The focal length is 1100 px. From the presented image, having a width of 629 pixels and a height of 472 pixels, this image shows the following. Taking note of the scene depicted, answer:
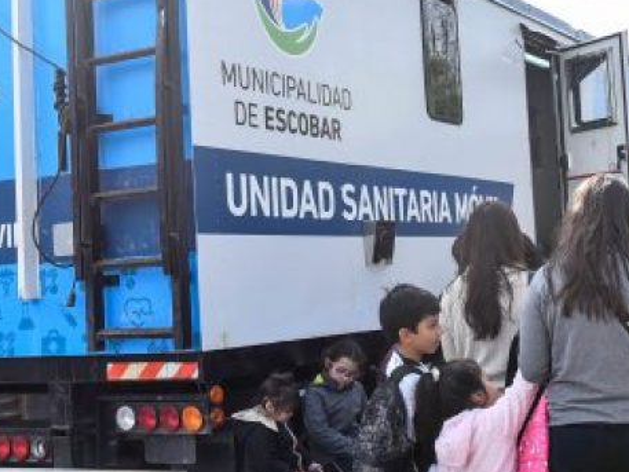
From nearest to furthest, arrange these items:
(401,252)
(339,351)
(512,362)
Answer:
(512,362) → (339,351) → (401,252)

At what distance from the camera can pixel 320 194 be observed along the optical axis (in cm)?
548

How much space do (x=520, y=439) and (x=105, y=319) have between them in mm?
2059

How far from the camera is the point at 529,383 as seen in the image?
3.59m

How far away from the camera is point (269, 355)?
17.1ft

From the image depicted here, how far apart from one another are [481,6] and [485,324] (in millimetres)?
3286

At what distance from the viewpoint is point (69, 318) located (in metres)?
5.10

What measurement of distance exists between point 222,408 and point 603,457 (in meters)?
2.09

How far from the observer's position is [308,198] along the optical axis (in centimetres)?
539

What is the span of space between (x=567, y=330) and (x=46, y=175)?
2.78m

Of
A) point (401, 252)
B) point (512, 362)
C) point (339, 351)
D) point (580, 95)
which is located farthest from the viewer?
point (580, 95)

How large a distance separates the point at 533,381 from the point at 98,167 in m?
2.39

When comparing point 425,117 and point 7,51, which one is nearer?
point 7,51

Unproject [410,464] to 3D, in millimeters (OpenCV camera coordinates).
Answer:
(368, 862, 4176)

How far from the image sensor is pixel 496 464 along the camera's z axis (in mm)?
3813

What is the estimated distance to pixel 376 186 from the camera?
5.93 m

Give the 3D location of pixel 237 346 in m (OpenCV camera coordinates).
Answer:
(-0.33, 0.48, 4.85)

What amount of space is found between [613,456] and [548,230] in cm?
564

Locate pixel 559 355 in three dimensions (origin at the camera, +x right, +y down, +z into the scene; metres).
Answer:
(0.77, 0.37, 3.39)

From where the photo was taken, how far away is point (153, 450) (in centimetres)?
509

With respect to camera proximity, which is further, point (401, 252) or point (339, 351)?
point (401, 252)

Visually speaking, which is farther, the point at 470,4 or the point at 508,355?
the point at 470,4

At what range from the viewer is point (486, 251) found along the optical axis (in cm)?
454
